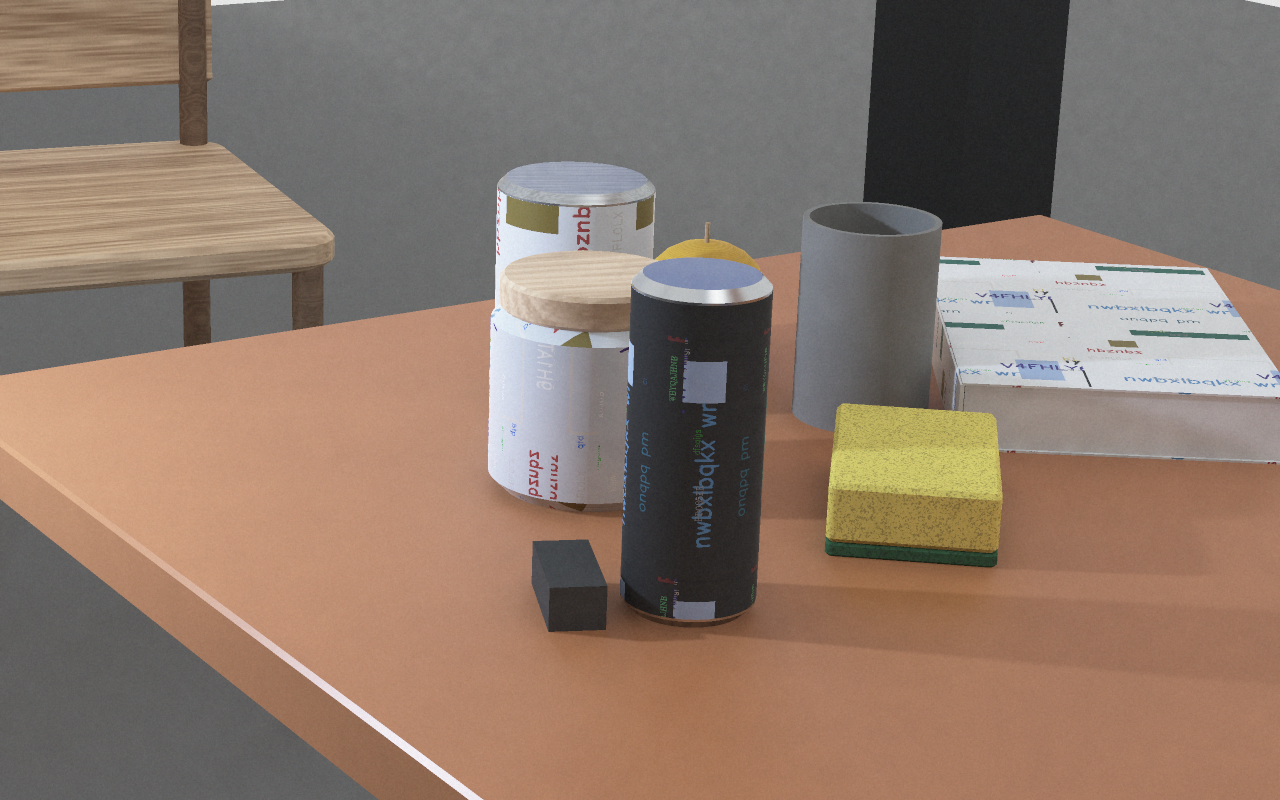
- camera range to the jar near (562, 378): 1.065 m.
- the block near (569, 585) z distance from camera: 0.964 m.
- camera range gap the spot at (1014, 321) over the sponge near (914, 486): 0.230 m.
